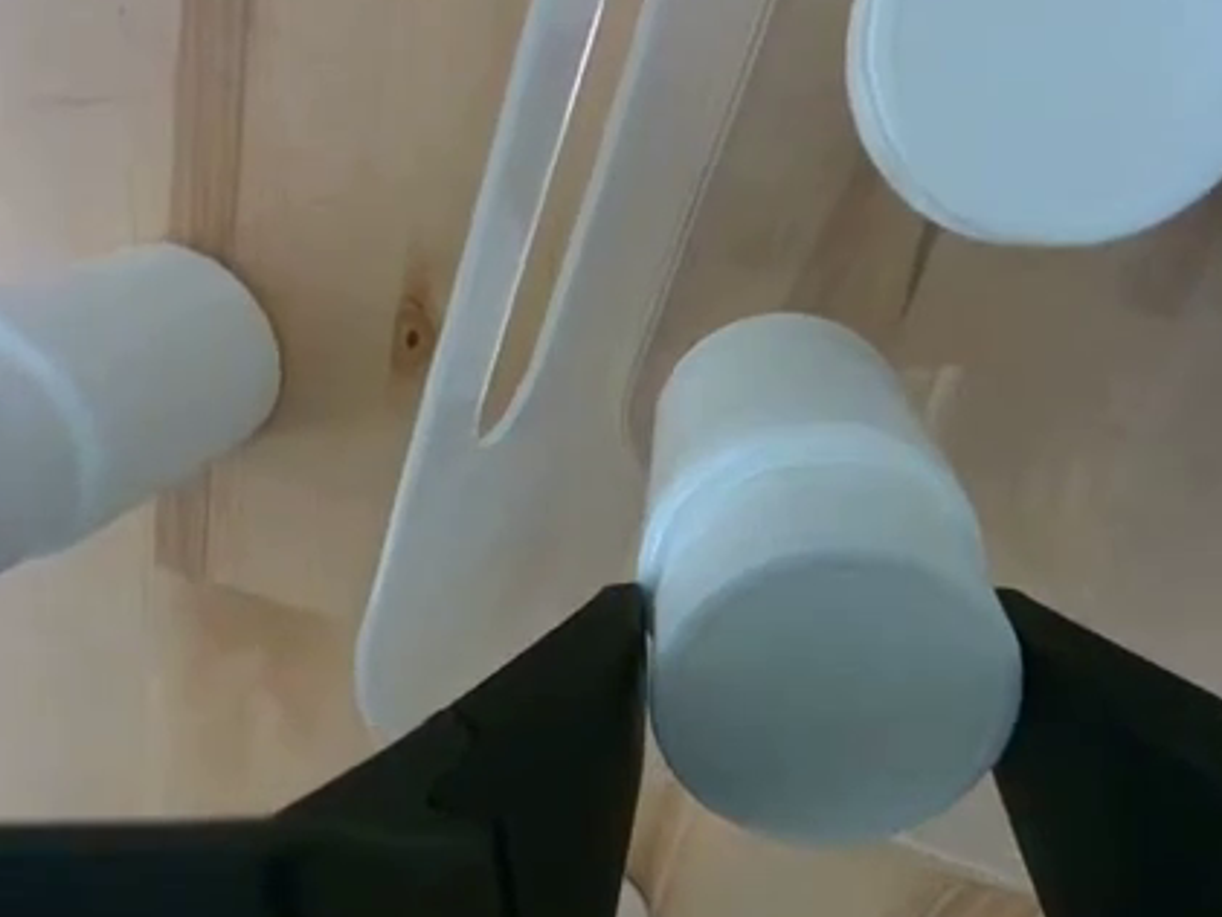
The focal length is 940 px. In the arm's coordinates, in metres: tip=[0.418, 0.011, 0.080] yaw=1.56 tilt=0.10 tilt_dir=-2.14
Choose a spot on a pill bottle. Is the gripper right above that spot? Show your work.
Pill bottle: at (814, 622)
Where the gripper would land: (814, 630)
Offset right in the image: about 0.000 m
Offset up in the image: about 0.011 m
Image right, in the arm's axes = (cos(yaw), sin(yaw)) = (cos(1.56), sin(1.56)) = (0.011, 1.000)
Image up, in the arm's axes = (-sin(yaw), cos(yaw)) = (-1.000, 0.011)
Move = offset right * image right + offset up * image up = 0.000 * (0.011, 1.000) + 0.011 * (-1.000, 0.011) = (-0.011, 0.000) m
New position = tip + move = (0.418, 0.011) + (-0.011, 0.000) = (0.407, 0.011) m
Distance to move = sqrt((-0.011)^2 + 0.000^2) = 0.011 m
Lined up (within 0.02 m)? 0.011 < 0.02, so yes
